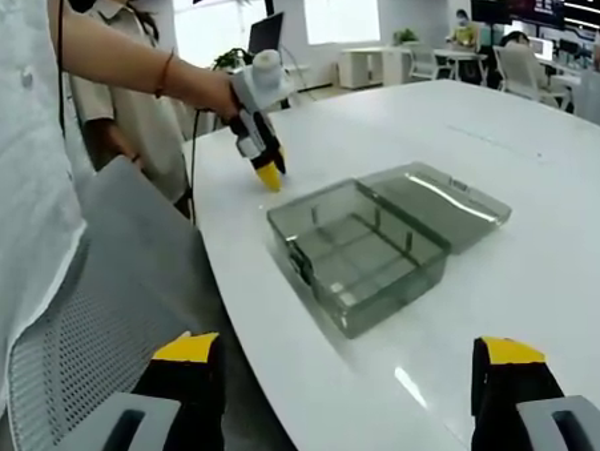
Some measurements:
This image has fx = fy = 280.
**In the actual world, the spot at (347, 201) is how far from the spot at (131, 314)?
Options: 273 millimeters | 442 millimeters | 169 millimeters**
273 millimeters

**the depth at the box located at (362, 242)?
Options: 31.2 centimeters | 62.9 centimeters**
31.2 centimeters

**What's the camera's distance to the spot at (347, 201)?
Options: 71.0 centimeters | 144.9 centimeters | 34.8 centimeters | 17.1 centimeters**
34.8 centimeters

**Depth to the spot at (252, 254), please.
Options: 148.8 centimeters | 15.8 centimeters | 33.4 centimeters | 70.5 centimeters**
33.4 centimeters

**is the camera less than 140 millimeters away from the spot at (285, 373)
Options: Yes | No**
No

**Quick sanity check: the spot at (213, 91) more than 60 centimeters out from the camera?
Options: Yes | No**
No

